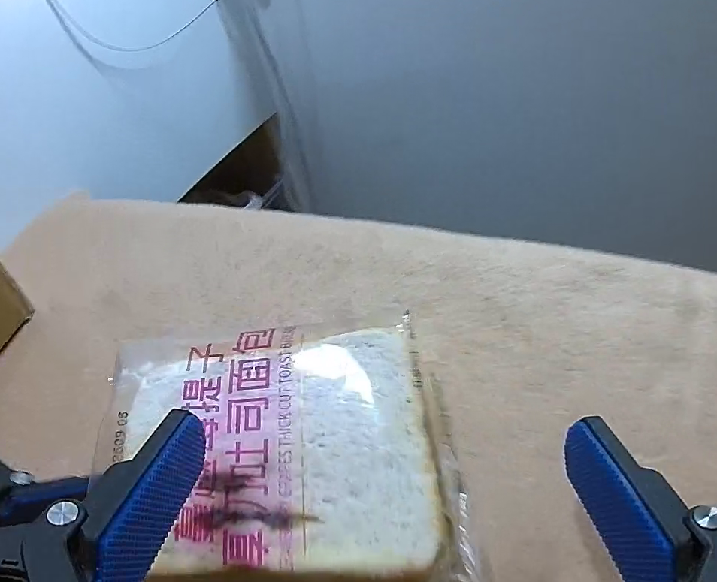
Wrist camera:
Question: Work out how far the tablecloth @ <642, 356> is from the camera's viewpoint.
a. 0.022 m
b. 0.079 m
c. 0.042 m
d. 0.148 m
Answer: d

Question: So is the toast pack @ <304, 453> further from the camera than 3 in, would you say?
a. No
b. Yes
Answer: b

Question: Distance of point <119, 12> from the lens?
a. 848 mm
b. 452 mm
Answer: b

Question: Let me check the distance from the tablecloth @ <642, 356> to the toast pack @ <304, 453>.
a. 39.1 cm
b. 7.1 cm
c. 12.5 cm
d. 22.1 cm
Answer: c

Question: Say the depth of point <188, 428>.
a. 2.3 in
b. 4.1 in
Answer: b

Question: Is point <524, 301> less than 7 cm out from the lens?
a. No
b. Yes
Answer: a

